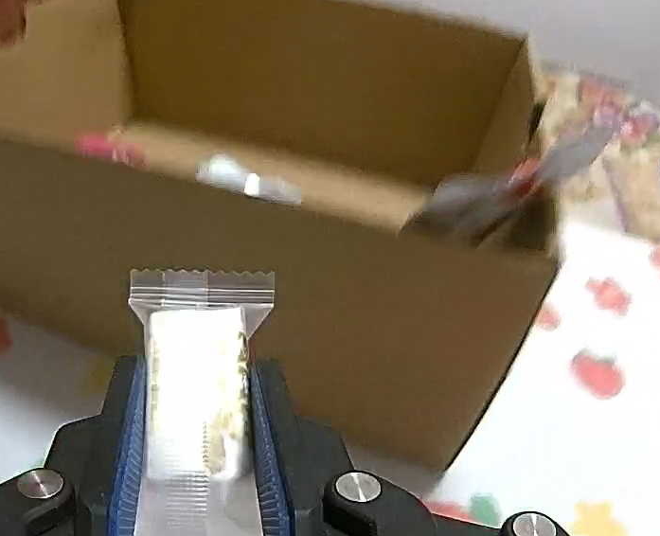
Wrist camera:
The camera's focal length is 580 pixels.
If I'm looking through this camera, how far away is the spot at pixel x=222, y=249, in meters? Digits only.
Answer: 0.19
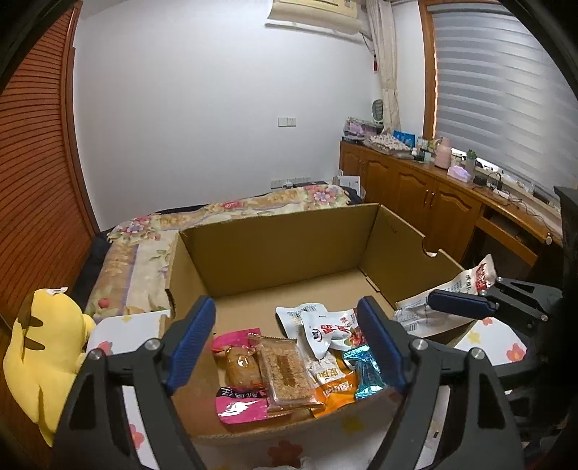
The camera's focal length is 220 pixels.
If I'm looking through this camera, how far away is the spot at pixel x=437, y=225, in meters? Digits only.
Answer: 1.26
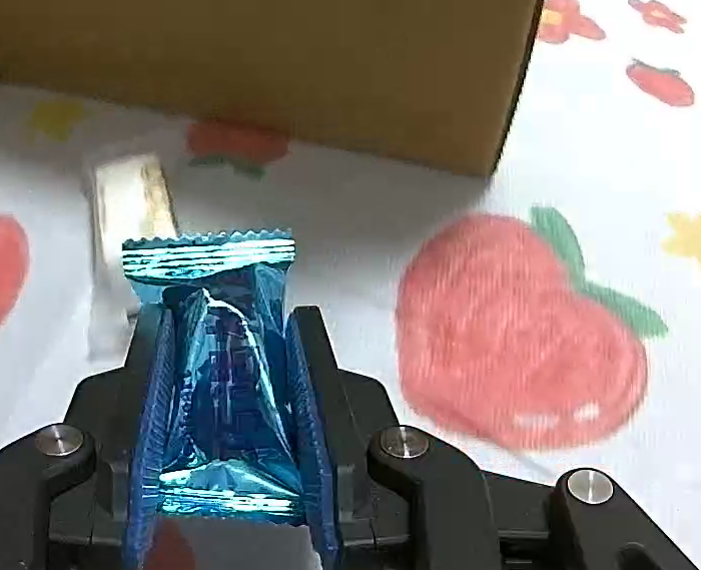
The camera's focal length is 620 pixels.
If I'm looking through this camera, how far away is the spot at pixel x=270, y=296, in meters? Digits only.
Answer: 0.12
